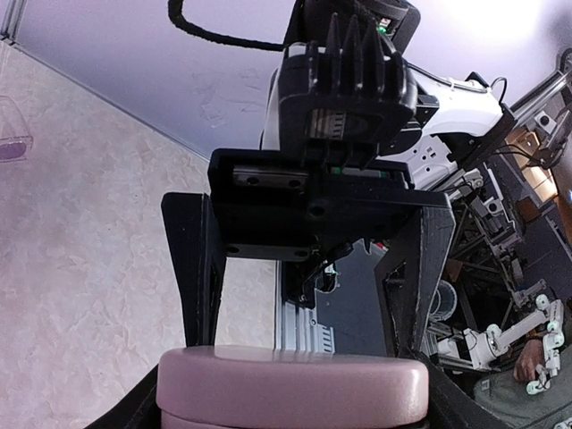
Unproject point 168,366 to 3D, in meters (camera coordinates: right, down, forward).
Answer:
(-0.027, 0.034, 0.062)

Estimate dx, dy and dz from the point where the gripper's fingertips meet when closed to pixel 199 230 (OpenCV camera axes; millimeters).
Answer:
(-37, -45, 33)

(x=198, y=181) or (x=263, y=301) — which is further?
(x=198, y=181)

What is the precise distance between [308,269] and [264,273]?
3.47 inches

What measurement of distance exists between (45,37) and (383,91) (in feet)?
2.424

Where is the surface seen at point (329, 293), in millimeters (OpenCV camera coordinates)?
(84, 155, 610)

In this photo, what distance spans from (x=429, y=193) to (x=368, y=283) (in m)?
0.634

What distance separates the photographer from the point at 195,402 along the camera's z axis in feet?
0.187

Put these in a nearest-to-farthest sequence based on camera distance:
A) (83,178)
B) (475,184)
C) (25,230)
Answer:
(25,230), (83,178), (475,184)

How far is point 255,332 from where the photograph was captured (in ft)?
1.458

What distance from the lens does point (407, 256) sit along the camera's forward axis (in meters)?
0.142

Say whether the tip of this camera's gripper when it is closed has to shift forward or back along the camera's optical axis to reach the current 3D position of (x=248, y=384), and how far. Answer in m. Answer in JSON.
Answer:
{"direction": "back", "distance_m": 0.036}

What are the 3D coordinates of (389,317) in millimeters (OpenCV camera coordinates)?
(51, 52, 148)

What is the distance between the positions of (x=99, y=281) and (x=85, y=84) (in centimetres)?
46.7

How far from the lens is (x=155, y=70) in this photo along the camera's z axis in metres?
0.541

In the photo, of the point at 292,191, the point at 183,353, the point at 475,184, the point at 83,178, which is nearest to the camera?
the point at 183,353

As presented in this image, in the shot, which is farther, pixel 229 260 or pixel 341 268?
pixel 341 268

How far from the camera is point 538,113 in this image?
557 mm

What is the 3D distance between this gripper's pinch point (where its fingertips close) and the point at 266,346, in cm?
37.8

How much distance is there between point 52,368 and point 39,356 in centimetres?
1.8

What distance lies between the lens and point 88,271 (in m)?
0.325

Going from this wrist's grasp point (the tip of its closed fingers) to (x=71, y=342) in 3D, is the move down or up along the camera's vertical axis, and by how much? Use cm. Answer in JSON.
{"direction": "down", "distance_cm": 8.6}

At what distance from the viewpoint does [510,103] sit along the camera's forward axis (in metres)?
0.572

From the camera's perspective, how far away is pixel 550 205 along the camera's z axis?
2758 millimetres

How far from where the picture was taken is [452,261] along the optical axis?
3.186 m

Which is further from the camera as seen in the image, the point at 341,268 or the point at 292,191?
the point at 341,268

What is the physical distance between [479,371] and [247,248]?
3.434ft
